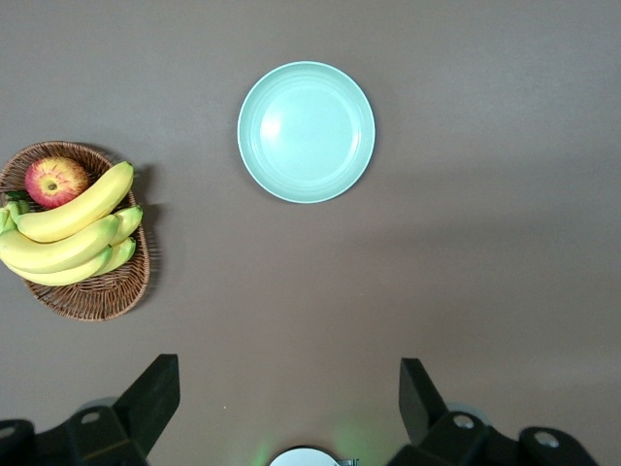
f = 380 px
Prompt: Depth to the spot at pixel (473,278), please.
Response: The spot at pixel (473,278) has a depth from the camera of 627 millimetres.

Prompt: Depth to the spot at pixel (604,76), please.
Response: The spot at pixel (604,76) has a depth from the camera of 560 millimetres.

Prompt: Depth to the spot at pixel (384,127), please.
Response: The spot at pixel (384,127) has a depth from the camera of 567 millimetres.

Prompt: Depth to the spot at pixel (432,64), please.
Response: The spot at pixel (432,64) has a depth from the camera of 549 millimetres.

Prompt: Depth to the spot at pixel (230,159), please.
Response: The spot at pixel (230,159) has a depth from the camera of 572 millimetres.

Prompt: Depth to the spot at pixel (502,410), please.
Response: The spot at pixel (502,410) has a depth from the camera of 687 millimetres.

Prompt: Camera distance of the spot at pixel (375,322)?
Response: The spot at pixel (375,322) sits 640 millimetres from the camera.

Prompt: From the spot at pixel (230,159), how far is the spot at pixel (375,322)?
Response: Measured in 3D, the distance from the spot at pixel (230,159) to the spot at pixel (375,322) is 358 millimetres.

